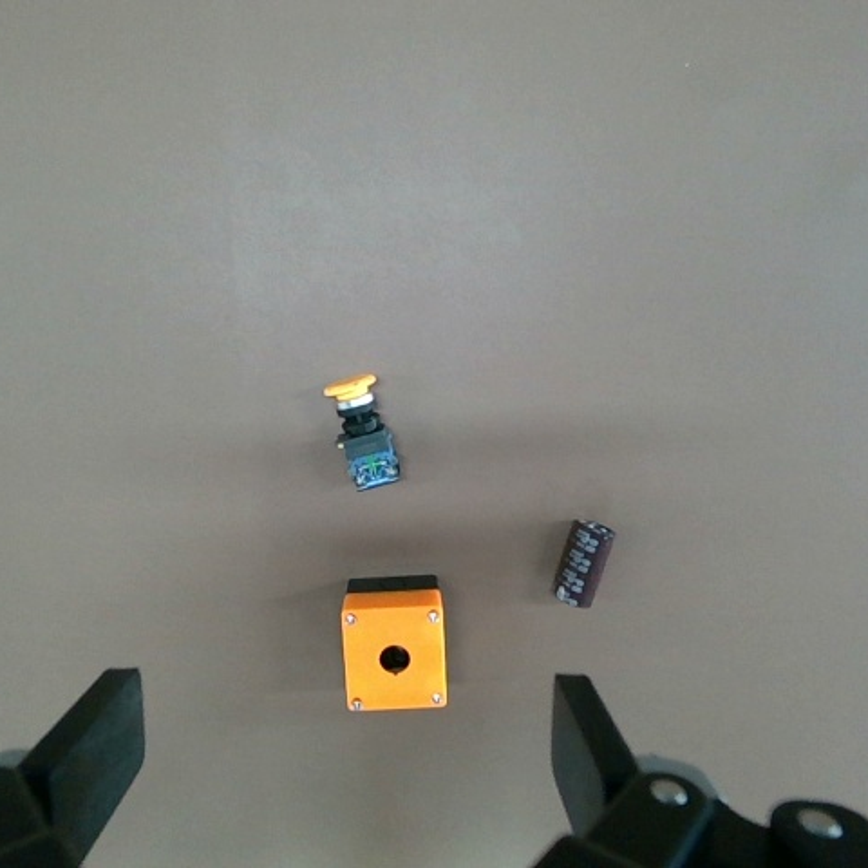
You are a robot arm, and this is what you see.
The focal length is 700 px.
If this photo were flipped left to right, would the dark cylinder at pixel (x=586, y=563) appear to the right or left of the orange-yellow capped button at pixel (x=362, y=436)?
left
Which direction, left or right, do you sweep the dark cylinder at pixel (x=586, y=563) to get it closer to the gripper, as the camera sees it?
left
